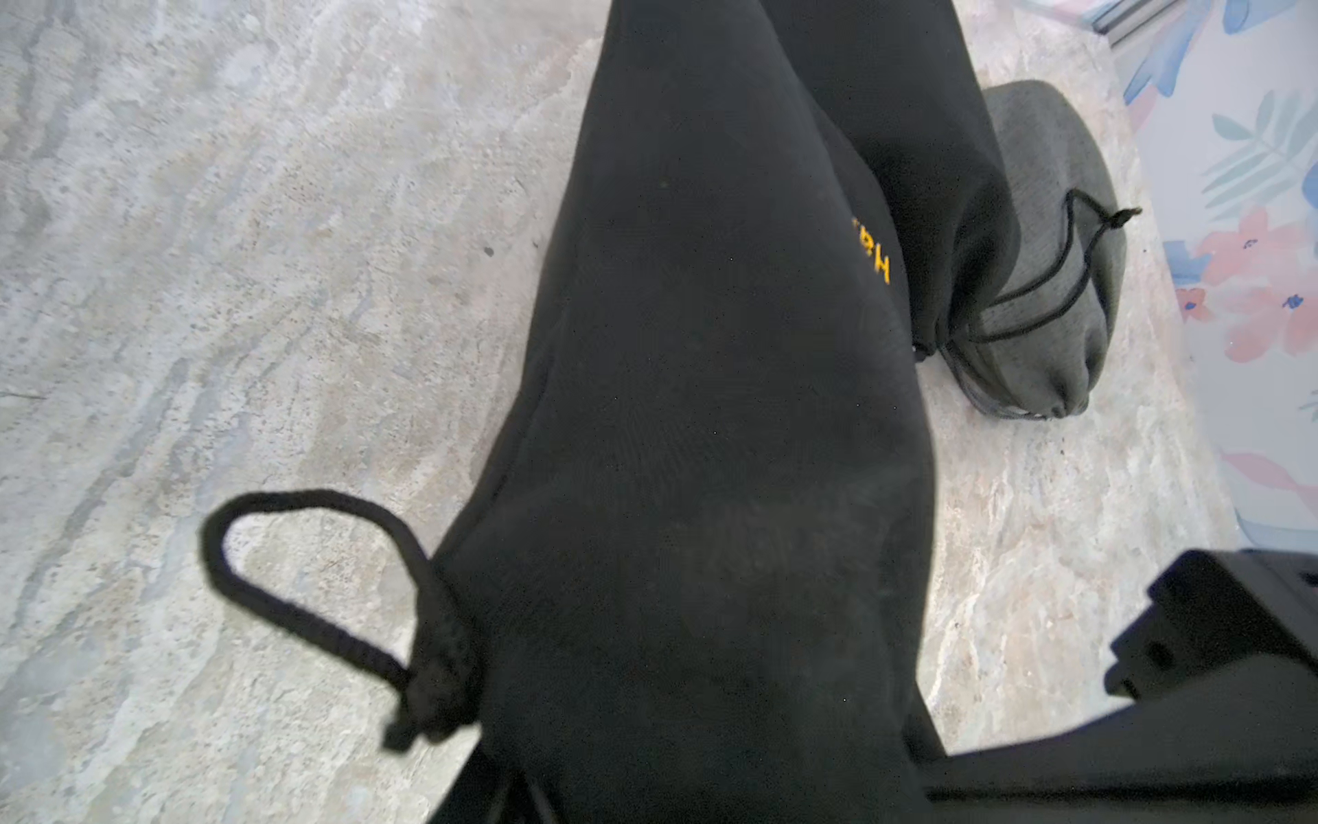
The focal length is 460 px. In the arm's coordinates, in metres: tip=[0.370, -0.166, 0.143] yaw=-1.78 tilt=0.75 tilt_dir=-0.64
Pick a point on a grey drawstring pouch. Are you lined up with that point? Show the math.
Grey drawstring pouch: pixel (1049, 235)
Where the gripper would land if it went straight down: (548, 591)
Error right in the image ≈ 0.300 m
Error up in the image ≈ 0.198 m
Image right, in the arm's axes = (cos(yaw), sin(yaw)) = (cos(-1.78), sin(-1.78)) = (-0.208, -0.978)
Image up, in the arm's axes = (-sin(yaw), cos(yaw)) = (0.978, -0.208)
Move = error right × image right + error up × image up = 0.300 × (-0.208, -0.978) + 0.198 × (0.978, -0.208) = (0.131, -0.335) m
New position = tip + move = (0.370, -0.166) + (0.131, -0.335) = (0.501, -0.501) m
Length of the move = √(0.131² + (-0.335)²) = 0.360 m
Lined up (within 0.02 m)? 0.360 ≥ 0.02, so no
